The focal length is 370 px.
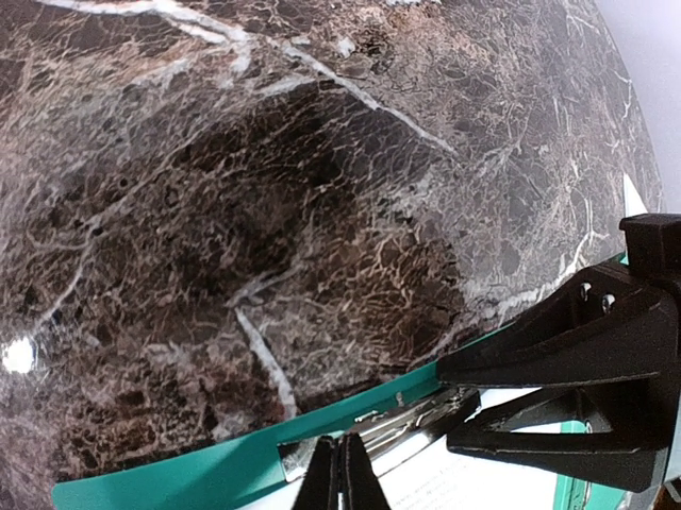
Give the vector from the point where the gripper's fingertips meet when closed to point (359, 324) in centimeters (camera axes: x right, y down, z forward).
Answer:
(0.6, -3.2, 2.3)

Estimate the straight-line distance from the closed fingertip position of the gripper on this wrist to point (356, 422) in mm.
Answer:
18

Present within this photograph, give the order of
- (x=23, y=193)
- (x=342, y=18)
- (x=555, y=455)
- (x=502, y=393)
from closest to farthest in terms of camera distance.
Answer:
(x=23, y=193) → (x=555, y=455) → (x=342, y=18) → (x=502, y=393)

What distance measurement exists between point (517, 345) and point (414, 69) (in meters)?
0.116

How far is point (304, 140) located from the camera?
10.9 cm

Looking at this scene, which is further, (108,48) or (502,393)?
(502,393)

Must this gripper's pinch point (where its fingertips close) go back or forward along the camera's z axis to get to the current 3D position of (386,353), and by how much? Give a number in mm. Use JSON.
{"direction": "forward", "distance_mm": 27}

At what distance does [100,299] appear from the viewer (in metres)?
0.079

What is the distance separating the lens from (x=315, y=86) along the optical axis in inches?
4.41

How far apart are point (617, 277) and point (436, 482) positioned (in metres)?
0.106

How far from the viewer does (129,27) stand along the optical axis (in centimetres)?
8.2

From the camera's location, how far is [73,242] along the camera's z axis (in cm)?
7.6

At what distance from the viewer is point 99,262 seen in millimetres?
79

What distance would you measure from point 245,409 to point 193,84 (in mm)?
95

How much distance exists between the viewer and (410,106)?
0.432ft

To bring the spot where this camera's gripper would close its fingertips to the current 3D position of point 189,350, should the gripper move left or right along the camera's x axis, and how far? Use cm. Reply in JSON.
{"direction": "left", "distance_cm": 4.0}

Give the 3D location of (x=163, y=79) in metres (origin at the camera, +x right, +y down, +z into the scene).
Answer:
(-0.048, -0.051, 0.088)

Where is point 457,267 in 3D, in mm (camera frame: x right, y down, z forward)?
(50, 4, 139)

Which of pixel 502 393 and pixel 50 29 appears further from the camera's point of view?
pixel 502 393

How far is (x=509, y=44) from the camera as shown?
0.587ft

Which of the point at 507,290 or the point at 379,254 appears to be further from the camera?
the point at 507,290

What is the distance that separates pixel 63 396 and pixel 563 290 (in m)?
0.166

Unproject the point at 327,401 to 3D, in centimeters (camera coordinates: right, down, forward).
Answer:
(-0.1, 4.5, 10.8)

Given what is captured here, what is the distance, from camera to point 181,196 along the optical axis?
3.57 inches

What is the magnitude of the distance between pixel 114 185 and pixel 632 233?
0.565ft

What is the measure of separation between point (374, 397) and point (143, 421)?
7.3 cm

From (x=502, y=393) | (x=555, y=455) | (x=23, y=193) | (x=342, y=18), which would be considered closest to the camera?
(x=23, y=193)
